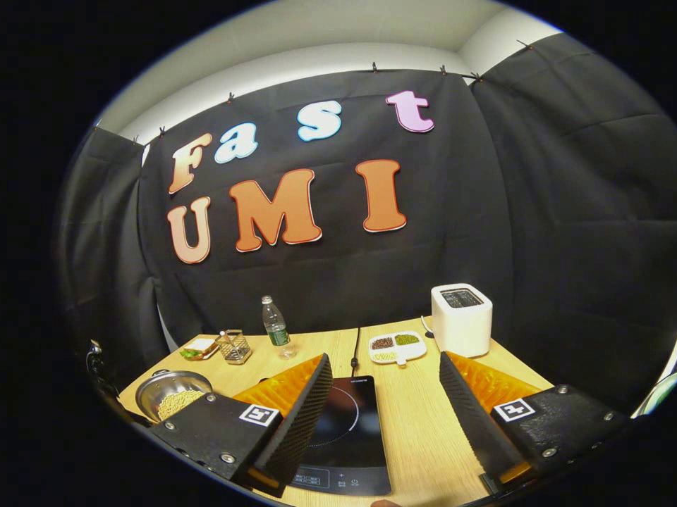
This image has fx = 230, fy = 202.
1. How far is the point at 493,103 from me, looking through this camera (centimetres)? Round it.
I'd estimate 67 cm.
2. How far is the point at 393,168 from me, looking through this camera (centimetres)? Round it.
I'd estimate 82 cm.
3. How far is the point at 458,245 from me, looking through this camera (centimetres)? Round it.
I'd estimate 80 cm.
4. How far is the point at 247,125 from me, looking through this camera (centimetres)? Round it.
I'd estimate 85 cm.
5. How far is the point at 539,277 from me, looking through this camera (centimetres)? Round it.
I'd estimate 61 cm.
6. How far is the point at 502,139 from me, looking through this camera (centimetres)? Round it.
I'd estimate 70 cm.
